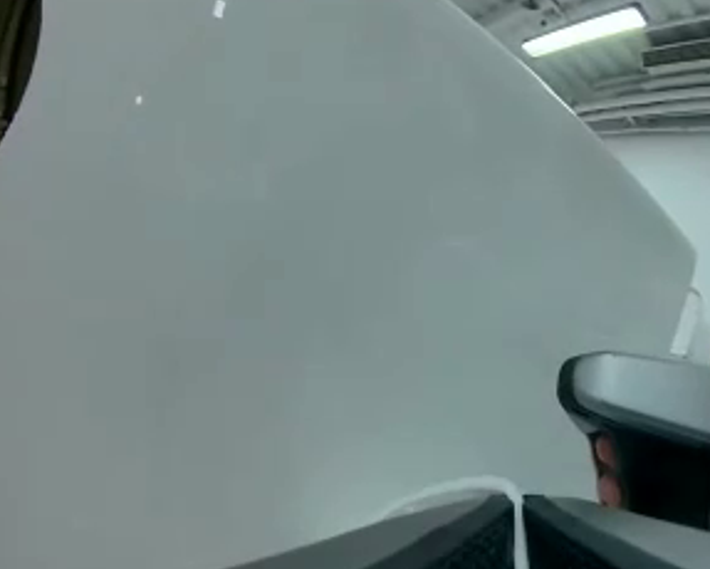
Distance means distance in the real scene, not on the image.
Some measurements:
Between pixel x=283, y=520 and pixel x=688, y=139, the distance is 3870mm.
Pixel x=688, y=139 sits 2315mm from the camera.
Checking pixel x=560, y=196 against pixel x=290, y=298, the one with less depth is pixel x=290, y=298.
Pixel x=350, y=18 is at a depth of 145mm.
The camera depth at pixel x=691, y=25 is 1715mm.
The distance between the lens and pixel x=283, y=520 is 178mm.
